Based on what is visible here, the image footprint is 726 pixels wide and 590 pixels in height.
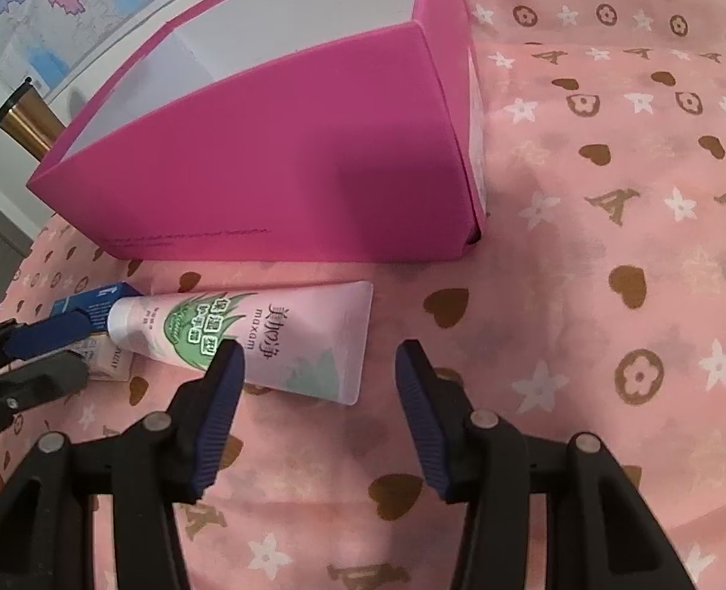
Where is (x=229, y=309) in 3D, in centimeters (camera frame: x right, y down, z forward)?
(-5.9, 0.7, 15.7)

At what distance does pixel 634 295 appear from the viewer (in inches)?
4.60

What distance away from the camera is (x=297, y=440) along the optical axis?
140mm

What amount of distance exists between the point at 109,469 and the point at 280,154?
0.352ft

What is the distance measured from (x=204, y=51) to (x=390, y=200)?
338 millimetres

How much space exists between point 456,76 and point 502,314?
0.088 meters

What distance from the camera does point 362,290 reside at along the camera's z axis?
0.156 m

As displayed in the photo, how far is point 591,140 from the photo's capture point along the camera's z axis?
0.156m

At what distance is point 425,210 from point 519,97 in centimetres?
12.7

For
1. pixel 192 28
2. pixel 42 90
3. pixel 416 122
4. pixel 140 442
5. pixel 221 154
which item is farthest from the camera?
pixel 42 90

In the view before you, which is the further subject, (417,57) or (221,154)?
(221,154)

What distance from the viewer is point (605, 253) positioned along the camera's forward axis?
0.129 metres

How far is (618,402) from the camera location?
0.336 feet

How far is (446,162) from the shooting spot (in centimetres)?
10.8

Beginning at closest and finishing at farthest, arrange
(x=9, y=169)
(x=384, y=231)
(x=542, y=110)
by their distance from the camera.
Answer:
1. (x=384, y=231)
2. (x=542, y=110)
3. (x=9, y=169)

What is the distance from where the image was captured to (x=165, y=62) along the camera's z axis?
28.3cm

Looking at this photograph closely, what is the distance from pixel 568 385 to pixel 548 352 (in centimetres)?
1.5

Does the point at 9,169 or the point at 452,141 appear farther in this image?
the point at 9,169

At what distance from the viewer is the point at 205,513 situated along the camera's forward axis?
13.2 centimetres

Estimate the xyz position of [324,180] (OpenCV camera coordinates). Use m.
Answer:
(-0.013, -0.040, 0.126)

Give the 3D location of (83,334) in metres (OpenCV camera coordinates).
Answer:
(-0.155, 0.027, 0.166)

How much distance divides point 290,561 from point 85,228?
0.263m

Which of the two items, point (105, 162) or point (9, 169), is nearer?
point (105, 162)
